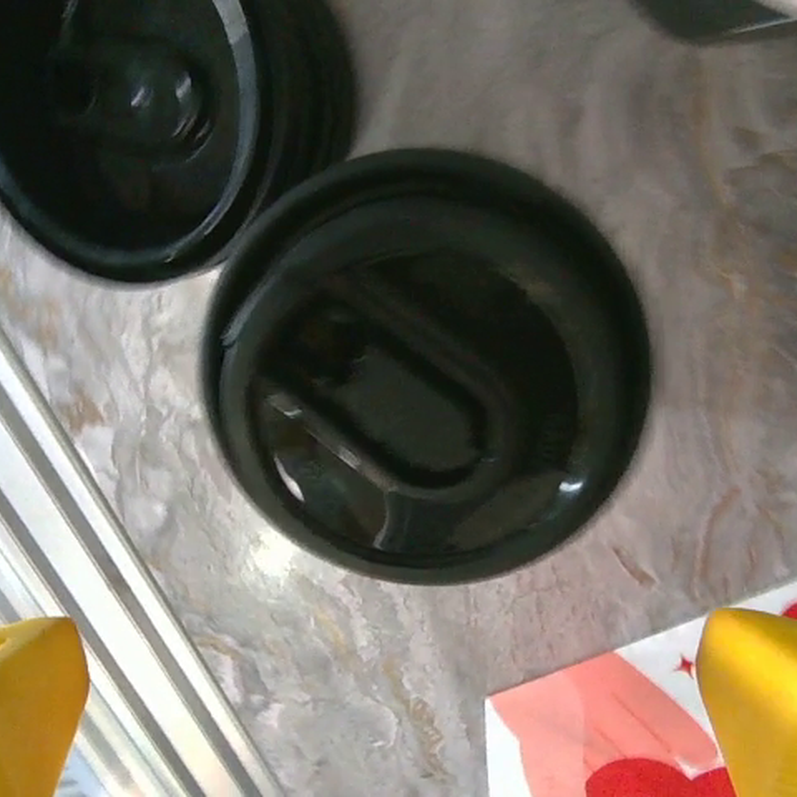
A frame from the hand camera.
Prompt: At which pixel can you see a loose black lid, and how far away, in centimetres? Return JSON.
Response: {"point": [143, 127], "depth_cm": 16.3}

